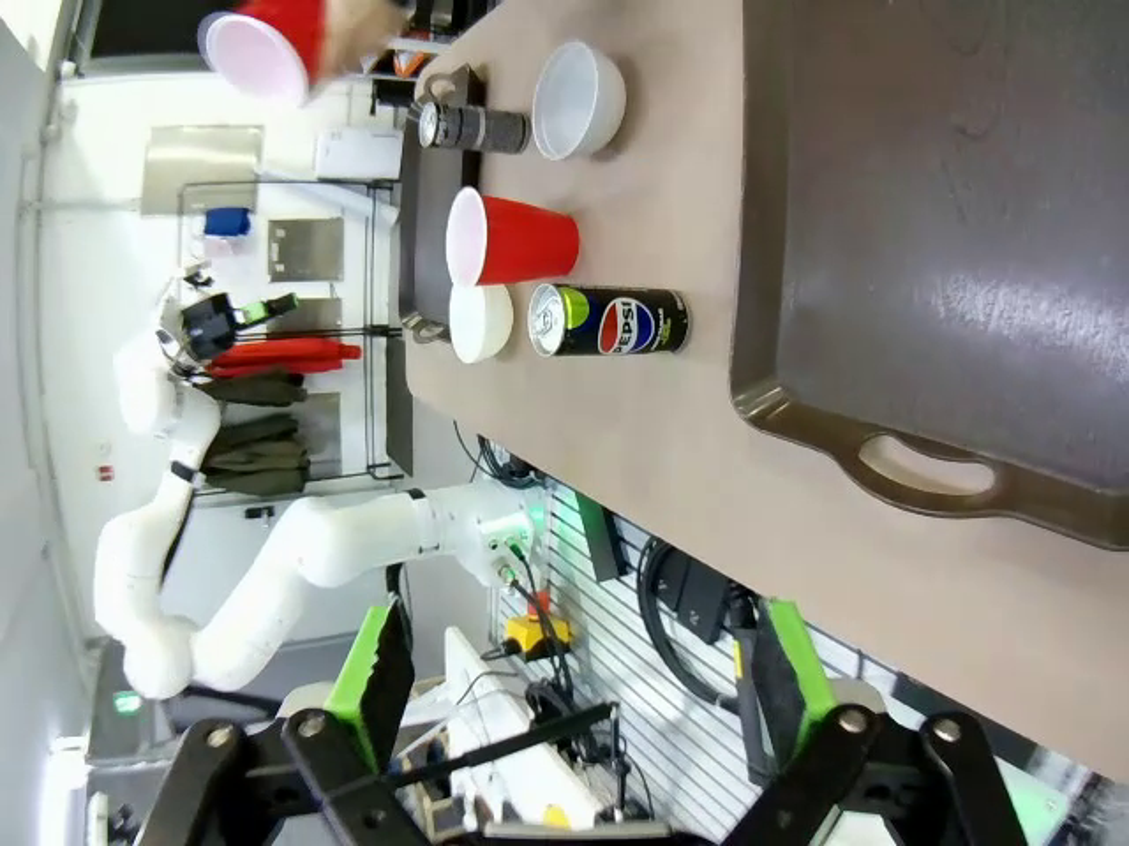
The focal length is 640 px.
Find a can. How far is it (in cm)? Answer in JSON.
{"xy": [574, 321], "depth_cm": 42.5}
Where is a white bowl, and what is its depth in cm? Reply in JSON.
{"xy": [480, 318], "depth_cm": 72.8}
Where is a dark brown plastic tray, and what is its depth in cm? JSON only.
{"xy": [935, 282], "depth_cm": 29.9}
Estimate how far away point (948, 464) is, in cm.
30.4
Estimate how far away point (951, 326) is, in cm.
29.5
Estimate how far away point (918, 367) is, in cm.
31.7
